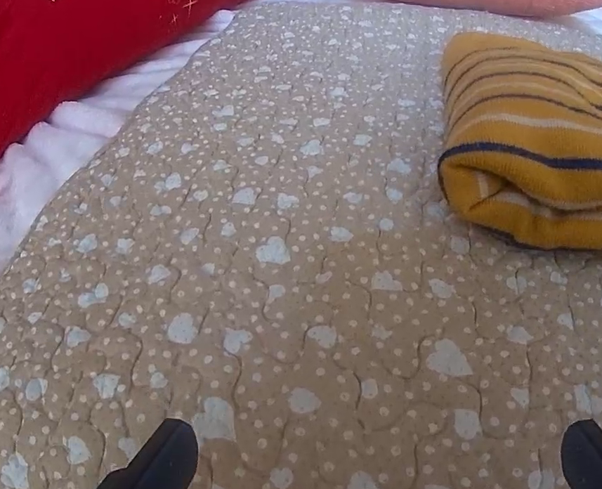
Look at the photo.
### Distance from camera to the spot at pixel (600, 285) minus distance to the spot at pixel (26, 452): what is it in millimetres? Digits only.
33

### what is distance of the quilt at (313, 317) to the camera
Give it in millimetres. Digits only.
177

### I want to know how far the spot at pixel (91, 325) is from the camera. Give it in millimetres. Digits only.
186

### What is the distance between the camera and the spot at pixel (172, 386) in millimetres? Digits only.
156

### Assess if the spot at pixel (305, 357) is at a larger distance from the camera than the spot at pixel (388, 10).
no

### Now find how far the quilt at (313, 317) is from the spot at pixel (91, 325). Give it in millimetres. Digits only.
106

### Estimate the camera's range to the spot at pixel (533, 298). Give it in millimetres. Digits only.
170

